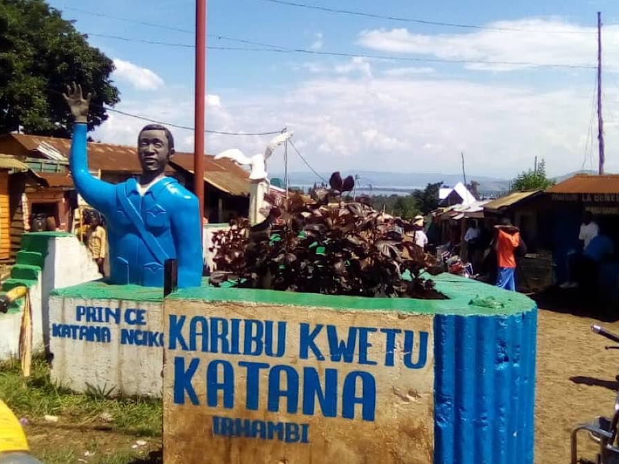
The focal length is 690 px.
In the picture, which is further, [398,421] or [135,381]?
[135,381]

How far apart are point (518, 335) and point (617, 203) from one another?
1026cm

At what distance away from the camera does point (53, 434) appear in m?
4.57

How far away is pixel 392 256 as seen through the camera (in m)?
3.42

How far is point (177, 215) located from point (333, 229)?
2.10m

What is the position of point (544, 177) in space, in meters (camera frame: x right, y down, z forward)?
(9.22, -2.13, 26.95)

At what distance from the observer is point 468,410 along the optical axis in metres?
2.84

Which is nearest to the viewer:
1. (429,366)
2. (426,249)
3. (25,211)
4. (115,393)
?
(429,366)

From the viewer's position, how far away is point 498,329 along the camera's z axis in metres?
2.79

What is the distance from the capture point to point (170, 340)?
9.91 feet

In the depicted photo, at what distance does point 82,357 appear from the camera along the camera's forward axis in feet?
16.5

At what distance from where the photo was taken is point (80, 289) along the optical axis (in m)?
5.08

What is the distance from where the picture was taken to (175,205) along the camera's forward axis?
206 inches

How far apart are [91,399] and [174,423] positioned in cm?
225

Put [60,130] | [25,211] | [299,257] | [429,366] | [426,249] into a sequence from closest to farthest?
[429,366]
[299,257]
[426,249]
[25,211]
[60,130]

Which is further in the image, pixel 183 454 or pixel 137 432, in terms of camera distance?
pixel 137 432

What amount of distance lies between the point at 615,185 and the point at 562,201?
1.40 m

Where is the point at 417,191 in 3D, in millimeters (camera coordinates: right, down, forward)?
(5317, -2003, 33906)

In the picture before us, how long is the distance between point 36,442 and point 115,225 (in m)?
1.70

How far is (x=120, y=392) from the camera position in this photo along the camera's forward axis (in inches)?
197

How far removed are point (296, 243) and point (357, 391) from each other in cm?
93

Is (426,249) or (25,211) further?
(25,211)

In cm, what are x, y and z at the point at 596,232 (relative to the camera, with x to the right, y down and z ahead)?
(527, 0, 1259)
